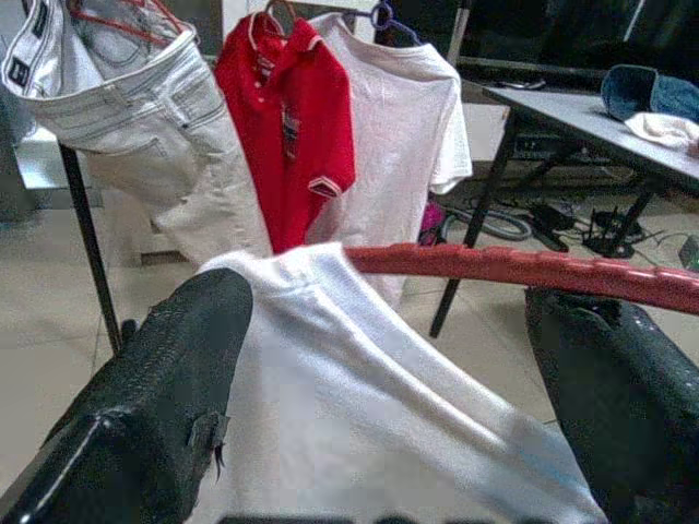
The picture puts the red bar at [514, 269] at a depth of 8.5 cm.
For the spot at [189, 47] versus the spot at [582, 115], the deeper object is the spot at [582, 115].
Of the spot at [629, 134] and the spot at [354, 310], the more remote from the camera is the spot at [629, 134].
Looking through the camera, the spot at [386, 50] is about 76.2 cm away.
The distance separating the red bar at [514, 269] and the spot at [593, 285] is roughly 1.4 cm.
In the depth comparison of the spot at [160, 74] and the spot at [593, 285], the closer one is the spot at [593, 285].
